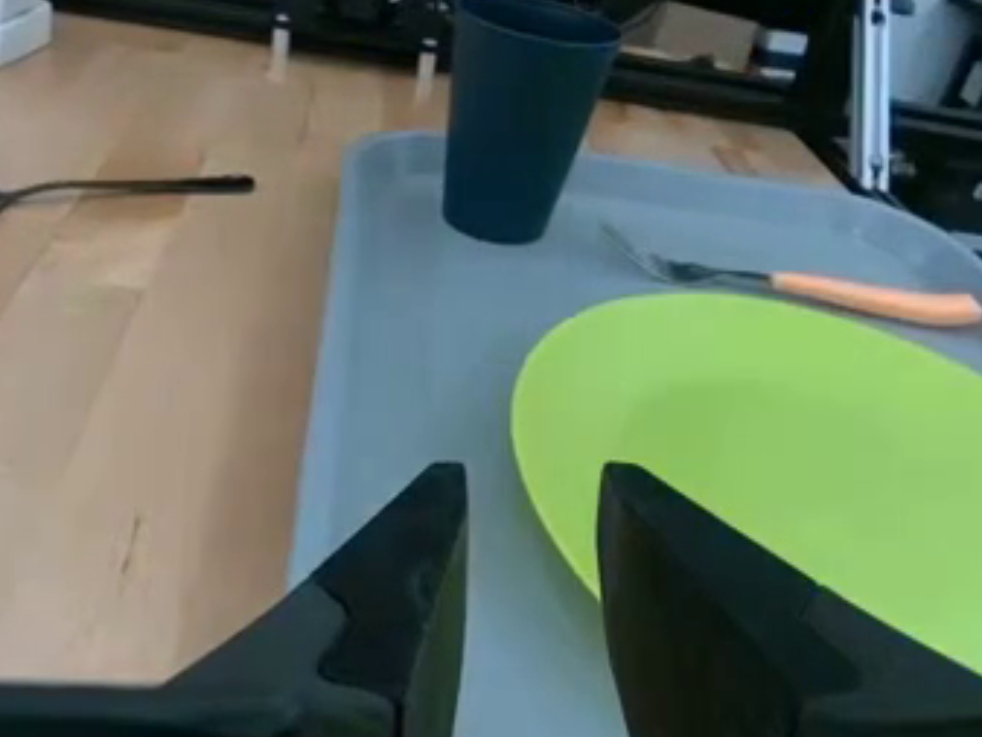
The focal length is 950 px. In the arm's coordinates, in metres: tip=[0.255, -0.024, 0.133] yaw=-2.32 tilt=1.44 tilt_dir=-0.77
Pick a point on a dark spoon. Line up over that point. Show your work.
Dark spoon: at (56, 184)
Going straight down, the gripper lands: below the picture
Error right in the picture ≈ -0.178 m
Error up in the picture ≈ 0.343 m
Picture right, in the arm's axes = (cos(yaw), sin(yaw)) = (cos(-2.32), sin(-2.32)) = (-0.681, -0.732)
Picture up, in the arm's axes = (-sin(yaw), cos(yaw)) = (0.732, -0.681)
Move = error right × picture right + error up × picture up = -0.178 × (-0.681, -0.732) + 0.343 × (0.732, -0.681) = (0.372, -0.103) m
Goal = tip + move = (0.255, -0.024) + (0.372, -0.103) = (0.627, -0.127) m
Length of the move = √(0.372² + (-0.103)²) = 0.386 m
Already lined up (within 0.02 m)? 0.386 ≥ 0.02, so no
